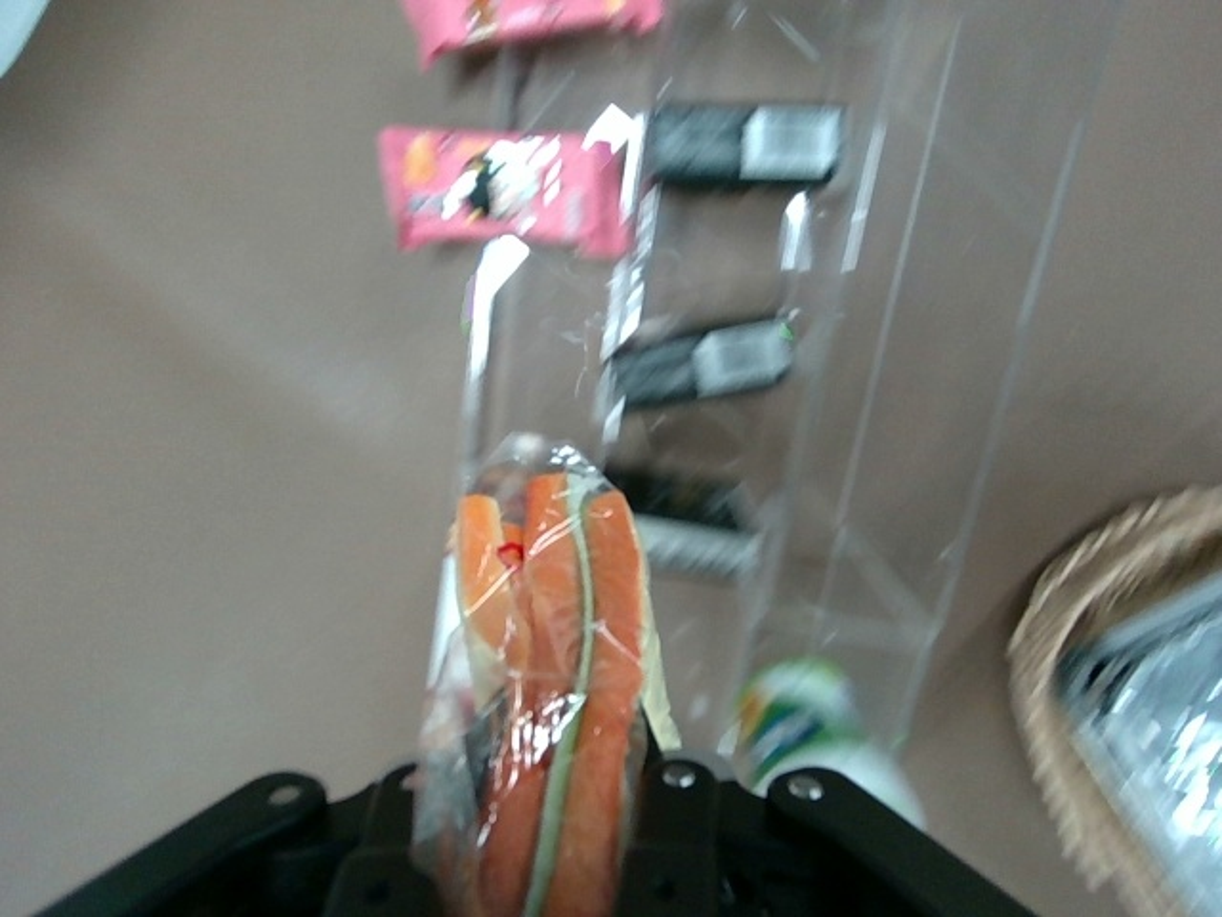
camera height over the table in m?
0.441
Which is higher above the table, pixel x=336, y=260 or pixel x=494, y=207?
pixel x=494, y=207
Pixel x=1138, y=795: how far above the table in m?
0.058
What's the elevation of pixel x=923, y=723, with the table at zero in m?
0.000
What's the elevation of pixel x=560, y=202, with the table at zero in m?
0.066
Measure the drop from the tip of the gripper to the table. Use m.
0.305
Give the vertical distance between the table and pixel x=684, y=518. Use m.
0.139
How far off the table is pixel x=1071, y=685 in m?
0.063
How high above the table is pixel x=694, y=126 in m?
0.141
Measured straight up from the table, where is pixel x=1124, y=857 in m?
0.061
